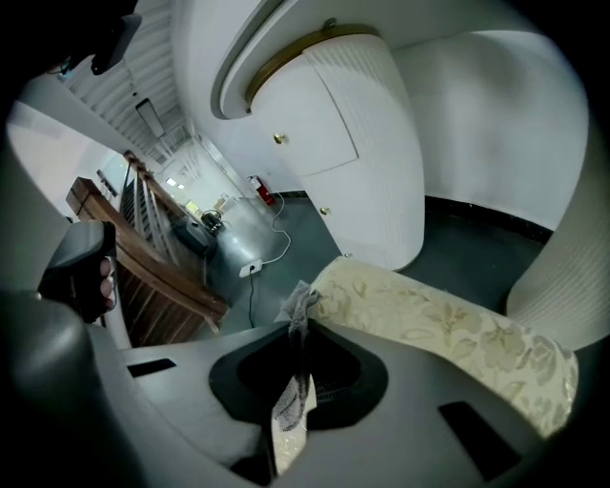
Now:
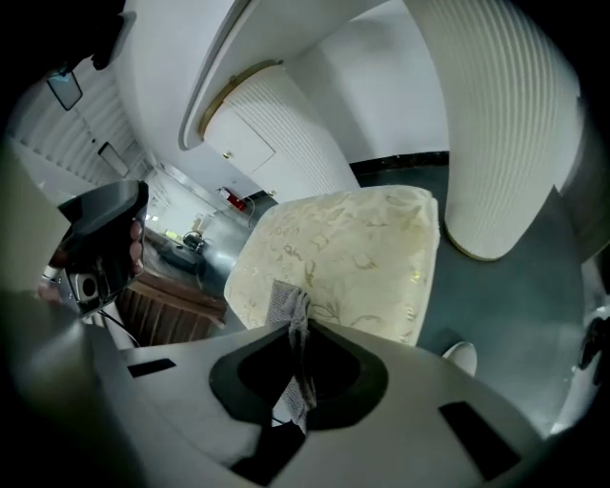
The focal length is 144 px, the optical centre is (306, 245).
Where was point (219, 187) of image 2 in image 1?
[252, 175]
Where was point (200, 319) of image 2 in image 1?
[192, 316]
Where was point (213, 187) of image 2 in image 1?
[246, 173]
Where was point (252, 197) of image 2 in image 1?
[282, 195]
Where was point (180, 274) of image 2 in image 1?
[187, 254]
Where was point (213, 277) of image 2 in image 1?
[220, 266]
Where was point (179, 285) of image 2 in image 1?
[180, 277]
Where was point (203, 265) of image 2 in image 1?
[214, 249]
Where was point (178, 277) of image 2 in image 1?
[184, 259]
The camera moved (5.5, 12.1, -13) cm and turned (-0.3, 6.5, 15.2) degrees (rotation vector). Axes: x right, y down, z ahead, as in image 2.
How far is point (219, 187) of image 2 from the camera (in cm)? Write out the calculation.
Same point in image 1: (252, 175)
Lens distortion: too large to triangulate
Estimated depth ≈ 184.5 cm
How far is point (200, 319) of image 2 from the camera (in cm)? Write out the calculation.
Same point in image 1: (192, 316)
Lens distortion: too large to triangulate
Estimated depth ≈ 83.0 cm
